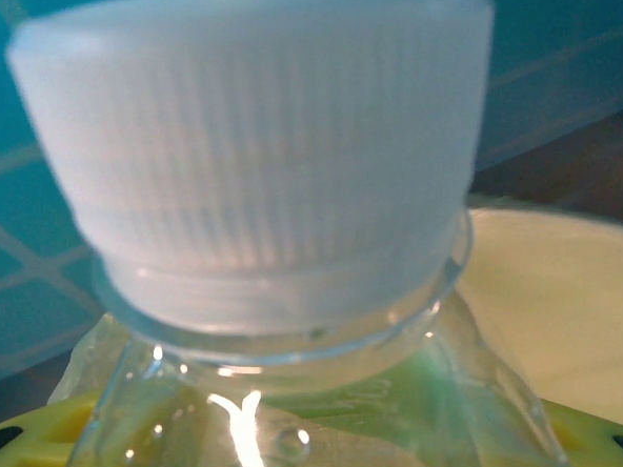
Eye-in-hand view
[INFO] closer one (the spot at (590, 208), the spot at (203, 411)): spot at (203, 411)
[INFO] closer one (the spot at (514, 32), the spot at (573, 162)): spot at (514, 32)
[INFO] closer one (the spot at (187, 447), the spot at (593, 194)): spot at (187, 447)
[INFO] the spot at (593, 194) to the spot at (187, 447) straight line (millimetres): 254
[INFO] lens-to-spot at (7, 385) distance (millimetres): 152
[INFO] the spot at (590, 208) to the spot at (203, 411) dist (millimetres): 262
